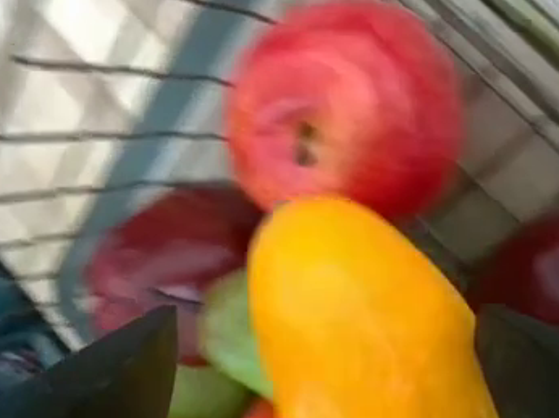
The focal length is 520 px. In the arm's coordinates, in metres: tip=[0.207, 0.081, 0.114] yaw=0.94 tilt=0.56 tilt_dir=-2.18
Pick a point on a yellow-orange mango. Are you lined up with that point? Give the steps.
Yellow-orange mango: pixel (378, 363)
Spot straight below the gripper: (346, 304)
Error right in the picture ≈ 0.010 m
Error up in the picture ≈ -0.010 m
Picture right, in the arm's axes = (cos(yaw), sin(yaw)) = (cos(0.94), sin(0.94)) = (0.590, 0.808)
Picture up, in the arm's axes = (-sin(yaw), cos(yaw)) = (-0.808, 0.590)
Move = error right · picture right + error up · picture up = 0.010 · (0.590, 0.808) + (-0.010) · (-0.808, 0.590) = (0.014, 0.002) m
Target = tip + move = (0.207, 0.081) + (0.014, 0.002) = (0.221, 0.083) m
Distance to move = √(0.014² + 0.002²) = 0.014 m
Lined up (within 0.02 m)? 0.014 < 0.02, so yes
